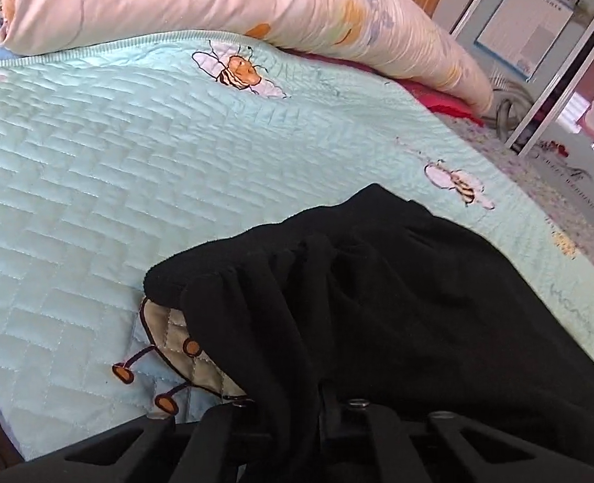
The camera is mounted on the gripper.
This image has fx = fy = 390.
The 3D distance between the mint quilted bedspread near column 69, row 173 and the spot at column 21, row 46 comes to 197 millimetres.
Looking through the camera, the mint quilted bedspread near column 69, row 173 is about 215 millimetres away.
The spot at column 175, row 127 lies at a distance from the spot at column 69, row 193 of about 127 millimetres.
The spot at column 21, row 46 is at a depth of 269 millimetres.
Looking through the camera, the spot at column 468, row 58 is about 1090 millimetres away.
